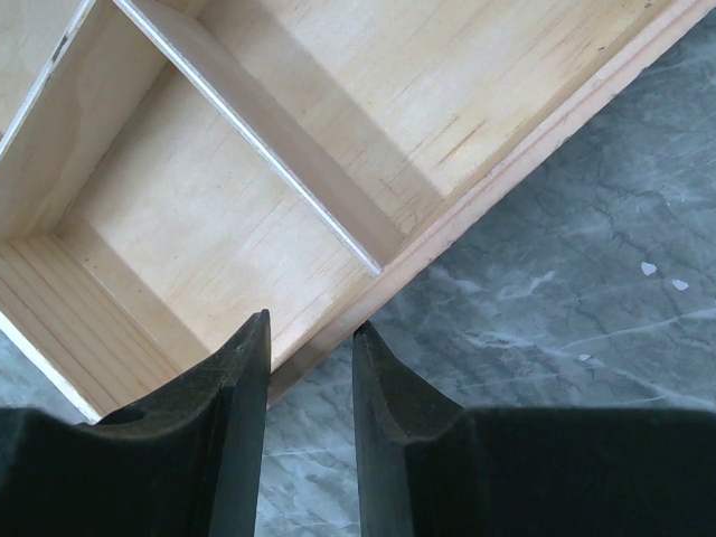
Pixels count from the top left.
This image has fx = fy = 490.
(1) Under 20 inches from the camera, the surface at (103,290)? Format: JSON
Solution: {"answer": true}
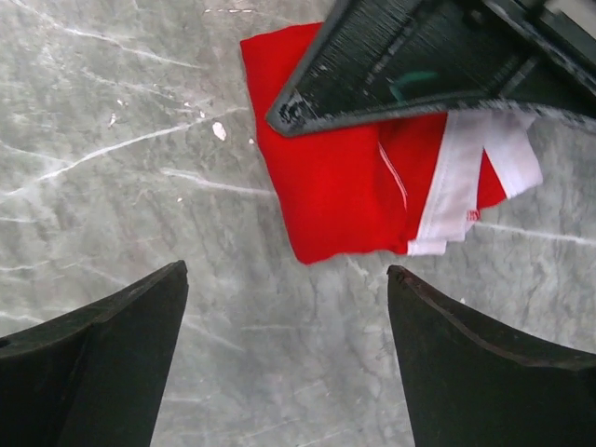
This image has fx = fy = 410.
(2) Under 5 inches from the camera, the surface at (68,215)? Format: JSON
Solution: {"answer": false}
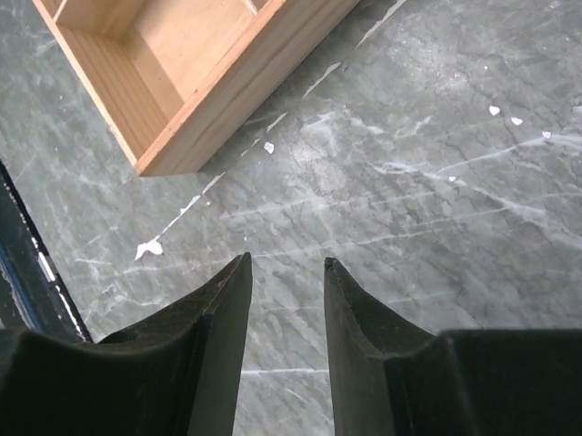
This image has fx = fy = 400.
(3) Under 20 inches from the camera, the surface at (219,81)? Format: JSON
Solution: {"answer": true}
